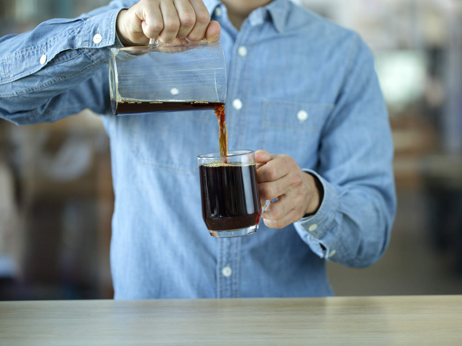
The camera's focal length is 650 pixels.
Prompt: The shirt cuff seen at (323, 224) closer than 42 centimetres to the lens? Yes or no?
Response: no

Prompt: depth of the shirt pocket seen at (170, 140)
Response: It's about 101.4 centimetres away.

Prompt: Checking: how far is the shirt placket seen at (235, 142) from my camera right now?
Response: 101.9 centimetres from the camera.

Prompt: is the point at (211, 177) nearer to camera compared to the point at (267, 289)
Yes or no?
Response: yes

